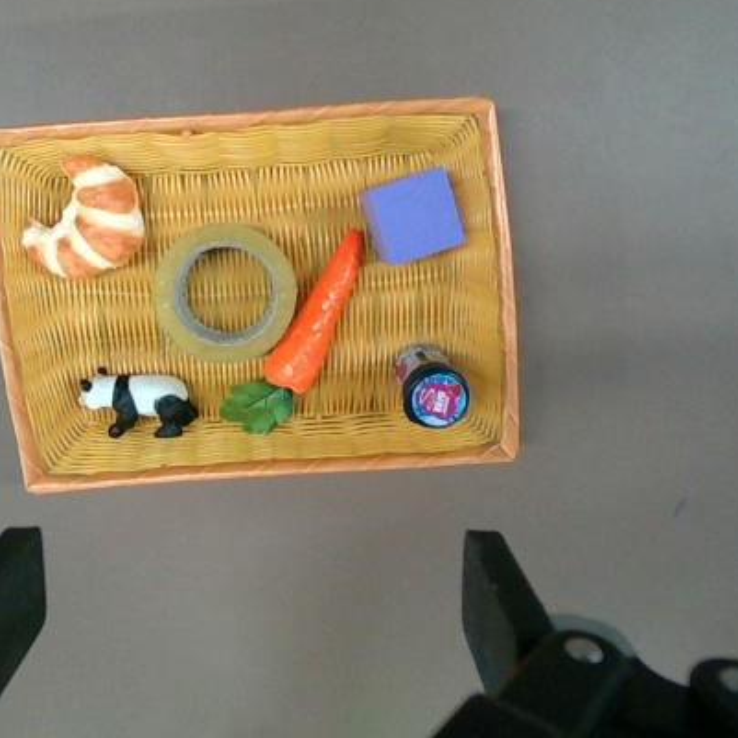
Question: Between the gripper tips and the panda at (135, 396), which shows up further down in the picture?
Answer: The gripper tips

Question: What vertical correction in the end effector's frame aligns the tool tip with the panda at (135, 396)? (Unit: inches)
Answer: 2.0 in down

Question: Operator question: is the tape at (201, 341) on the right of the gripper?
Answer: No

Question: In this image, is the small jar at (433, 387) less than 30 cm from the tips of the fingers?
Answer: No

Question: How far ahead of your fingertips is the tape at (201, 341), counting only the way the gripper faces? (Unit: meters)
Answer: Approx. 0.410 m

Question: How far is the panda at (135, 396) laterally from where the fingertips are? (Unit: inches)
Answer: 4.9 in left

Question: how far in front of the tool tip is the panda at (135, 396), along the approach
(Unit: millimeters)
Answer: Approx. 416 mm

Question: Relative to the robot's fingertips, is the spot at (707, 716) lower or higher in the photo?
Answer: Lower

